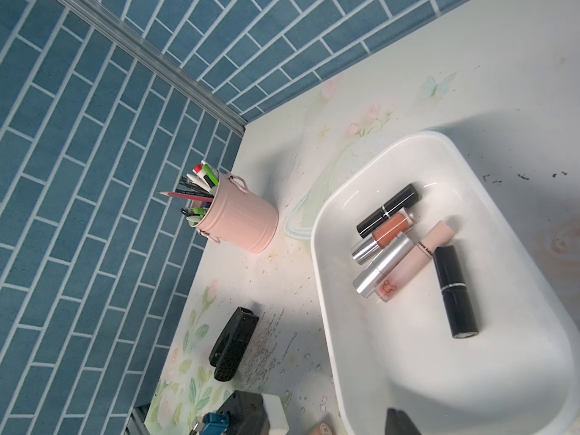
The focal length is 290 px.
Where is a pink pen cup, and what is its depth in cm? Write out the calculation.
Location: (240, 220)
Opposite edges: (212, 201), (273, 234)
Apparent span = sqrt((273 - 212)^2 + (234 - 201)^2) = 69 px
Actual span: about 11.4 cm
Depth = focal length * actual span / apparent span = 290 * 11.4 / 69 = 47.9 cm
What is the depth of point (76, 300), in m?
0.593
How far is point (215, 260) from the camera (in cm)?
62.9
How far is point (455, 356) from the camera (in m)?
0.244
